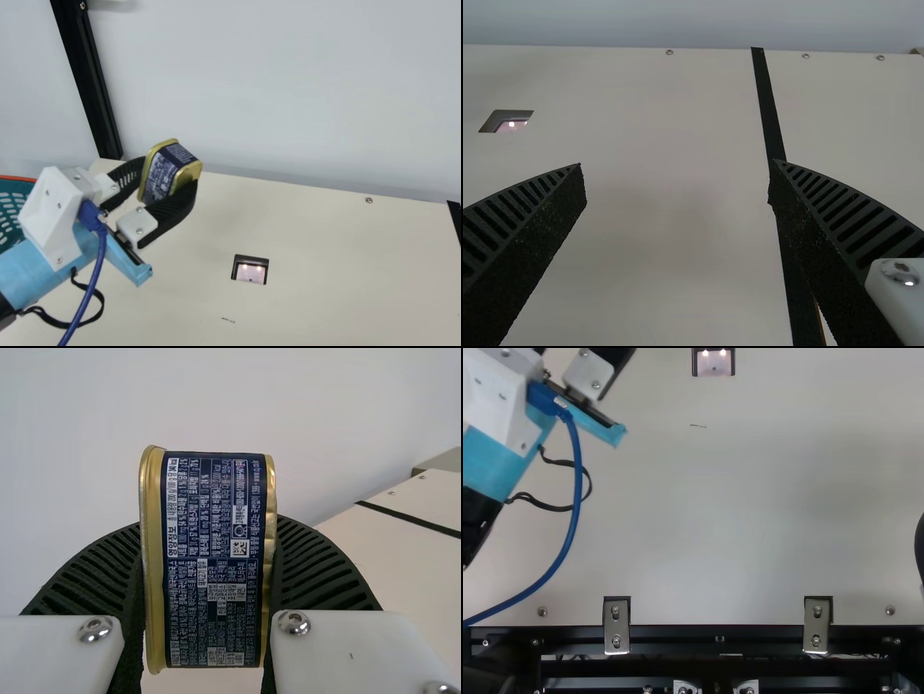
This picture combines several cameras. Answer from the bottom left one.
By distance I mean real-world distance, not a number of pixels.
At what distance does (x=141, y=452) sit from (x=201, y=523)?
14.37 inches

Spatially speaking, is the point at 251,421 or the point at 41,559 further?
the point at 251,421

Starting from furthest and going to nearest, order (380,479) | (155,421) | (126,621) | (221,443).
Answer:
(380,479) → (221,443) → (155,421) → (126,621)

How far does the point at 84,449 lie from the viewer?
0.390 meters

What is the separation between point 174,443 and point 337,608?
0.411m

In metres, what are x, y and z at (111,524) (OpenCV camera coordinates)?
(-0.183, 0.012, 0.429)

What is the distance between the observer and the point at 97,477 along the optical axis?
0.405 meters

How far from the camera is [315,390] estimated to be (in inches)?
21.57

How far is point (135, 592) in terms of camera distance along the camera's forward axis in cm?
8.8

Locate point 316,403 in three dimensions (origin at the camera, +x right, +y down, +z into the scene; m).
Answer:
(0.172, -0.225, 0.558)

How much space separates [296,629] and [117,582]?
58mm

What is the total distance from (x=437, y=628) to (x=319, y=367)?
0.474m

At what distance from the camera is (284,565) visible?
0.317 ft

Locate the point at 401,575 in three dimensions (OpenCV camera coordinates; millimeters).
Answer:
(262, 90, 426)

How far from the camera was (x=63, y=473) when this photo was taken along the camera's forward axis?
38.4 centimetres

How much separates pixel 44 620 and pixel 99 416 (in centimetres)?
38.6

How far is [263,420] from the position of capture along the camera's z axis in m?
0.513

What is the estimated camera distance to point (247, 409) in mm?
492

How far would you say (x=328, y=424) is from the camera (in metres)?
0.585

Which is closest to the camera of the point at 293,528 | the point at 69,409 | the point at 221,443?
the point at 293,528

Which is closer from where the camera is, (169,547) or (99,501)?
(169,547)

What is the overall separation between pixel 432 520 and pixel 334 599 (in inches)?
22.51

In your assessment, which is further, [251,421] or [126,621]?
[251,421]
